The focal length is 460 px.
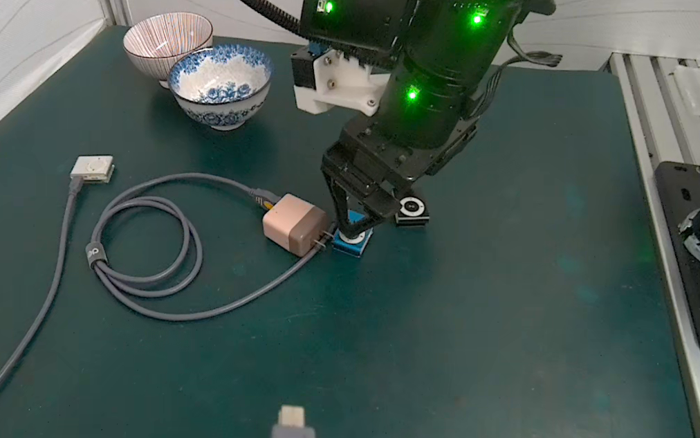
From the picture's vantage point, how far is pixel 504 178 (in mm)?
496

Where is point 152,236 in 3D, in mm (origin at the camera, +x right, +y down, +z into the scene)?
(-191, 16, 422)

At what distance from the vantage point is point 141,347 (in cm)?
34.4

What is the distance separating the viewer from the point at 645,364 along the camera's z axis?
36.9 centimetres

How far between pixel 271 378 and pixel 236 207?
0.177 metres

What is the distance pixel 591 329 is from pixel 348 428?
0.659ft

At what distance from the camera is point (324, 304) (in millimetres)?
383

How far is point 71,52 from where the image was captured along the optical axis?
65.2 centimetres

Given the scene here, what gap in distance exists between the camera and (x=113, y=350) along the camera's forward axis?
0.340 m

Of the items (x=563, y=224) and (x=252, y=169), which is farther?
(x=252, y=169)

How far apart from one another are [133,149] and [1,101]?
0.223m

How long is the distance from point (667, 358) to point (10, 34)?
768 mm

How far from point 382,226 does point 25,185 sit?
38.3 cm

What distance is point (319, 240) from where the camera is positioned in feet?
1.394

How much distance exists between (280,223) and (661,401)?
0.977 feet

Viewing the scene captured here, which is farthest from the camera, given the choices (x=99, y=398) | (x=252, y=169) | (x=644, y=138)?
(x=644, y=138)

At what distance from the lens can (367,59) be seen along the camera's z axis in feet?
0.925

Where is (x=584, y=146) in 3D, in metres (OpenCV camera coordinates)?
(0.234, -0.068, 0.534)

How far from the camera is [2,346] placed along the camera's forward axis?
33.3cm

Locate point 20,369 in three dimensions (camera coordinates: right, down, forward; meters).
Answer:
(-0.259, 0.110, 0.322)

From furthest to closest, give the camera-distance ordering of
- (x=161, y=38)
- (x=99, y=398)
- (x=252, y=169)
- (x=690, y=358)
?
(x=161, y=38) → (x=252, y=169) → (x=690, y=358) → (x=99, y=398)

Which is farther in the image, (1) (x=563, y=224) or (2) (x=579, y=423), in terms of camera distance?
(1) (x=563, y=224)

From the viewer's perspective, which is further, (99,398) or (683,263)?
(683,263)
